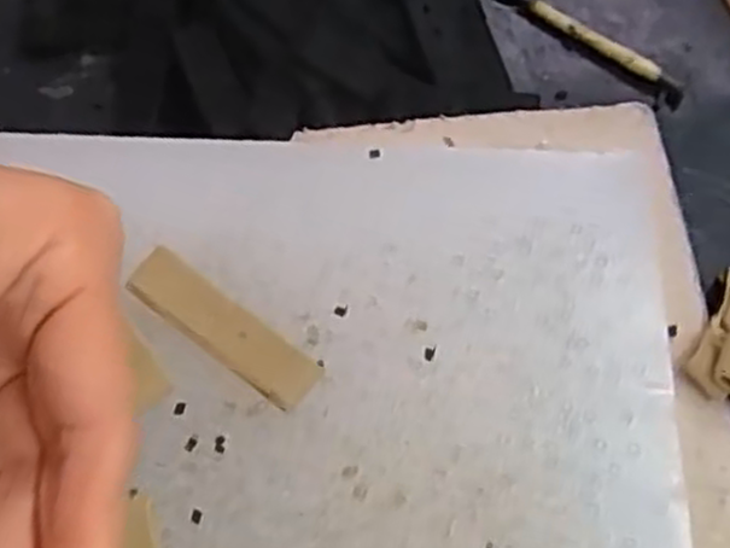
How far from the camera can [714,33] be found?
0.362m

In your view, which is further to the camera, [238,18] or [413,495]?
[238,18]

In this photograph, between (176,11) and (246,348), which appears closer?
(246,348)

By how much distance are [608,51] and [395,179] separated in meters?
0.119

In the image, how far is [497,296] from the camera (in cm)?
27.4

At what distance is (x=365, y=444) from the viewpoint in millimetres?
256

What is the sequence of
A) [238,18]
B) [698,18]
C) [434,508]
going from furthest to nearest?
[698,18]
[238,18]
[434,508]

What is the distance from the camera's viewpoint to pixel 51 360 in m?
0.160

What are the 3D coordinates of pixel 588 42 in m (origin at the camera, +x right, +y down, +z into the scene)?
(0.085, -0.088, 0.354)

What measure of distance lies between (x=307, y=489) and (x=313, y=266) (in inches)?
2.51

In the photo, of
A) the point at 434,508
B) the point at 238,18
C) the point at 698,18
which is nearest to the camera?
the point at 434,508

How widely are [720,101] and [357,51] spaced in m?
0.140

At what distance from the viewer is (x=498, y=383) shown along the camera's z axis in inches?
10.34

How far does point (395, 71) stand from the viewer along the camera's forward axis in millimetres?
329

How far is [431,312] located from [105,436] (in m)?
0.129

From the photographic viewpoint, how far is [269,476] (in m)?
0.252

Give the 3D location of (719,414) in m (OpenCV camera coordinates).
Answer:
(0.106, 0.042, 0.282)

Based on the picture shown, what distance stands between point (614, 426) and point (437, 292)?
0.062 m

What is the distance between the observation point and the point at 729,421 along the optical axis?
0.282 metres

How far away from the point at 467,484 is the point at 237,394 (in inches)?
2.64

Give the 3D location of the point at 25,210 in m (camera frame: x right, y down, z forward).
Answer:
(-0.060, -0.011, 0.163)

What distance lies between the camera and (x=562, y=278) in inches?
11.00

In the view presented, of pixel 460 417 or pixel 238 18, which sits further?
pixel 238 18
